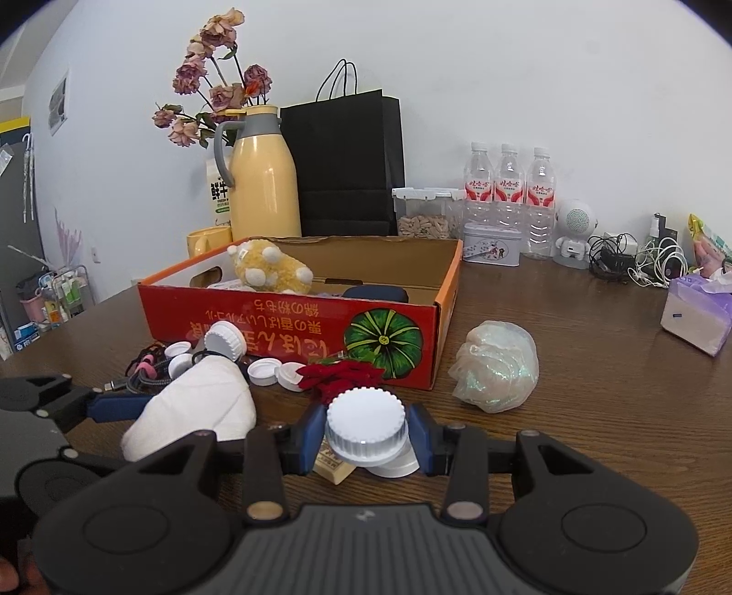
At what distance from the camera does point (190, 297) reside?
0.965 feet

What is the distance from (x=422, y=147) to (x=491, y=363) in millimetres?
610

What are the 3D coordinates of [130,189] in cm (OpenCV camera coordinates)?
(-95.2, -56.5, 104.2)

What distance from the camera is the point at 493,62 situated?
50.3 cm

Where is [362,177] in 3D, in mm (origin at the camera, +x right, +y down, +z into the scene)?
(-8, -296, 617)

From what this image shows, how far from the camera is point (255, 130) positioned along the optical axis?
1.743 feet

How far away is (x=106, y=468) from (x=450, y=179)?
732mm

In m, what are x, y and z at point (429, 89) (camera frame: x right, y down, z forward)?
(0.134, -0.509, 0.583)

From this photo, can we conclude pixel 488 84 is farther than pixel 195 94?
No

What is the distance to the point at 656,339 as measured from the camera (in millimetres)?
303

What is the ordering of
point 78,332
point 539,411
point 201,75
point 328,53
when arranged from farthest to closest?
point 328,53 → point 201,75 → point 78,332 → point 539,411

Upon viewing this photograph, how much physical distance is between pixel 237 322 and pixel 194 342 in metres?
0.078

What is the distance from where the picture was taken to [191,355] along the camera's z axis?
26.4cm

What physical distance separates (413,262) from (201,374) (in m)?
0.314

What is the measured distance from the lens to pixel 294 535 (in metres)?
0.049

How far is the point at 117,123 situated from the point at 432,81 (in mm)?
1280

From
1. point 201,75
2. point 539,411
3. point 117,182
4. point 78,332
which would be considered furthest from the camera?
point 117,182

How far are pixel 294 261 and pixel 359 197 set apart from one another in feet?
1.018

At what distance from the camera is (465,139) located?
23.97 inches

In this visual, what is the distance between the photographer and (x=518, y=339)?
21.3 cm

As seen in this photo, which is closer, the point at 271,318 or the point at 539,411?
the point at 539,411

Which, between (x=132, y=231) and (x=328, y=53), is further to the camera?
(x=132, y=231)

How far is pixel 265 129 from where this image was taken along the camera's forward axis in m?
0.538
